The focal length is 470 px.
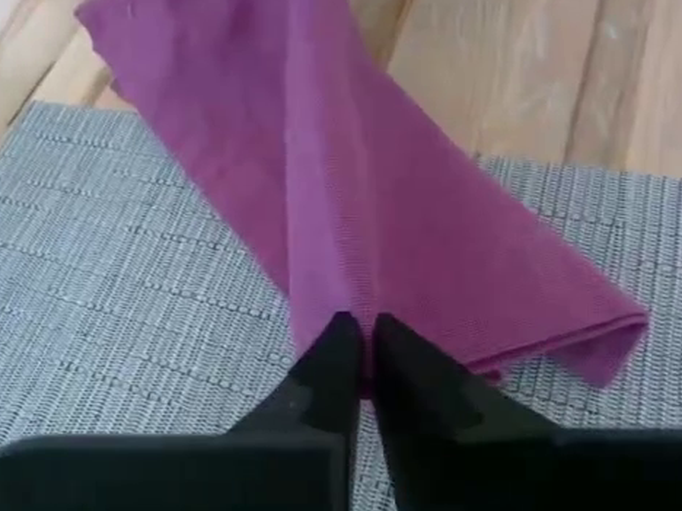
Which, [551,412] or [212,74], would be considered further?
[212,74]

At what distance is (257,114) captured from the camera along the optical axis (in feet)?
0.601

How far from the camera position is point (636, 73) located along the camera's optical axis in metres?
0.163

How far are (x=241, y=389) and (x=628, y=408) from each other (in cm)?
10.7

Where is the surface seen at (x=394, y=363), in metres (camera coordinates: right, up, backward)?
(0.009, -0.018, -0.081)

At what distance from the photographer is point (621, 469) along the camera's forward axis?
36 mm

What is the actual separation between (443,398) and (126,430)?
0.122 metres

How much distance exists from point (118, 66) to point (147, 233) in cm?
9.5

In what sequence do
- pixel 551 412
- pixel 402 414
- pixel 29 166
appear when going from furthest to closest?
pixel 29 166, pixel 551 412, pixel 402 414

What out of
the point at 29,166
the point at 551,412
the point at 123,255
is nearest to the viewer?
the point at 551,412

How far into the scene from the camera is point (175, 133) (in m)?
0.193

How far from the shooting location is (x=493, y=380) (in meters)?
0.129

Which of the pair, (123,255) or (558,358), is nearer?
(558,358)

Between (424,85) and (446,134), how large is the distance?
2.5 centimetres

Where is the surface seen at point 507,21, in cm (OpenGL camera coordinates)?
(6.4, 9.1, -18.4)

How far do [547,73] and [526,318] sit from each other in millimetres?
94

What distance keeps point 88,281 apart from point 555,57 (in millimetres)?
192

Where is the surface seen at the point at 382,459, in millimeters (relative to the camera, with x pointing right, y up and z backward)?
(11, -56, -130)

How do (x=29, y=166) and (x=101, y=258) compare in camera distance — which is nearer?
(x=101, y=258)

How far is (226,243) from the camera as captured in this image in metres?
0.170

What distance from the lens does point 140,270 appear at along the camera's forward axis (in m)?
0.173

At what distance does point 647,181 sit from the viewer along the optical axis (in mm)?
146

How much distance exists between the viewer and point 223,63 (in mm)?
197
